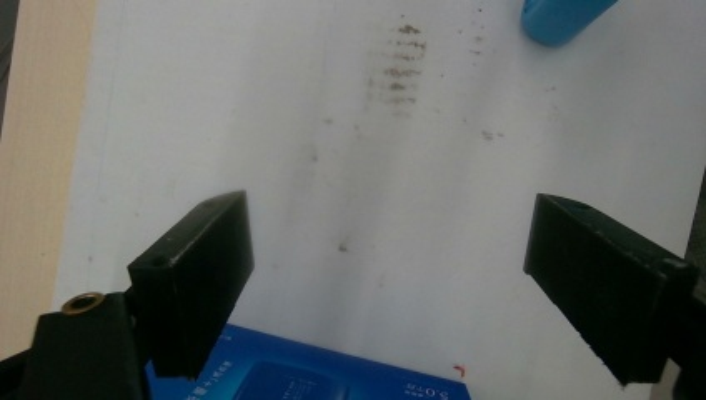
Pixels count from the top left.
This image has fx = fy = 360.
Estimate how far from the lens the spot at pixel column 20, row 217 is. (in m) Approximately 0.337 metres
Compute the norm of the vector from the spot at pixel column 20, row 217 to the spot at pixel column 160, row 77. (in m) Approximately 0.195 metres
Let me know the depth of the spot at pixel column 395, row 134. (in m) Approximately 0.286 metres
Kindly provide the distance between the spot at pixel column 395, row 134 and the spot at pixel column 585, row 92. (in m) Approximately 0.147 metres
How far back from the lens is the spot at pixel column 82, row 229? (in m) Approximately 0.314 metres
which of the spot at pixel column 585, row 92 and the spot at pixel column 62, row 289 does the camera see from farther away The spot at pixel column 62, row 289
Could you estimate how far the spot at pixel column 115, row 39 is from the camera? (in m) Approximately 0.305 metres
